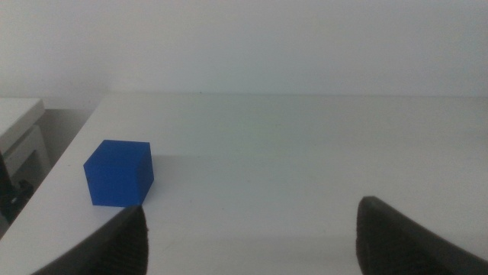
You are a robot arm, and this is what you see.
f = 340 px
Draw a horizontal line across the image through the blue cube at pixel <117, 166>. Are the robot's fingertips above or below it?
The robot's fingertips appear below the blue cube at pixel <117, 166> in the image.

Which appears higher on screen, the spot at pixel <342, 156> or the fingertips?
The spot at pixel <342, 156> is higher in the image.

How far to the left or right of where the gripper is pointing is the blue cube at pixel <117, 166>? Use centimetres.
Maybe 12.8 cm left.

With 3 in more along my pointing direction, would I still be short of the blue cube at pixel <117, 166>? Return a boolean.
True

